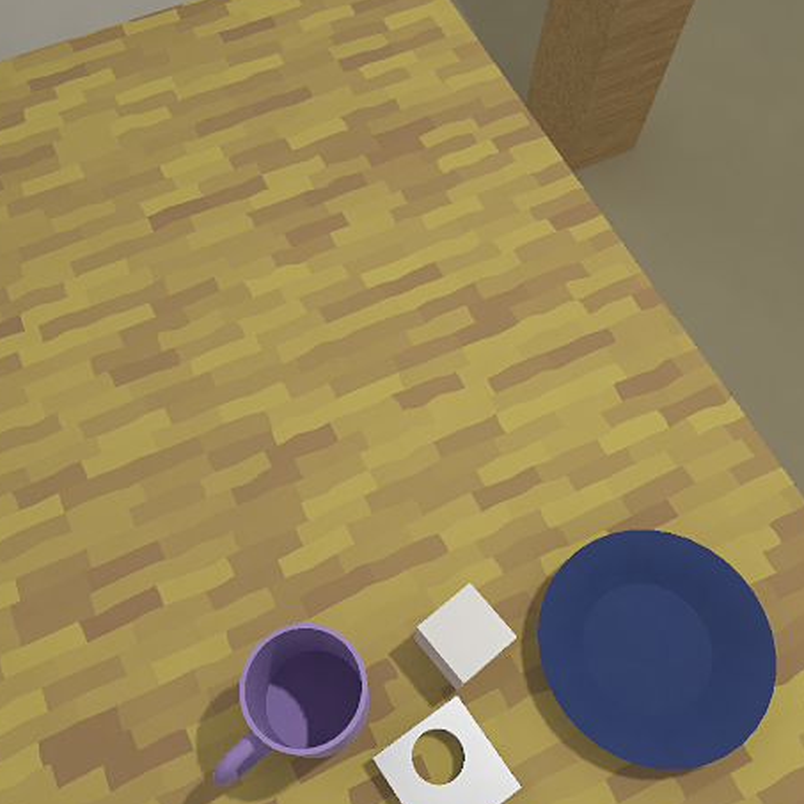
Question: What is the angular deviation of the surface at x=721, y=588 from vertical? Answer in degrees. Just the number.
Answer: 59

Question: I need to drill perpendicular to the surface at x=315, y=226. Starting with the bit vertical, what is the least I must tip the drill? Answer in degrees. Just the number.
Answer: 0

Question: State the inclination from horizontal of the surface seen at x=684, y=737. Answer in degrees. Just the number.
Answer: 31

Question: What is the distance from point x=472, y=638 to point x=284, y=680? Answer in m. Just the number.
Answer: 0.129

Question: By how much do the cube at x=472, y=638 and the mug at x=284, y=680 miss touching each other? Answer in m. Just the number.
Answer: 0.042

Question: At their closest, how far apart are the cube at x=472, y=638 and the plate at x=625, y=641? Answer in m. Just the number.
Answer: 0.018

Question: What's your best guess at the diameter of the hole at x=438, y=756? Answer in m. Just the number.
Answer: 0.033

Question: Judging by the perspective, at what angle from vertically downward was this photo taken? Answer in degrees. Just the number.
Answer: 27

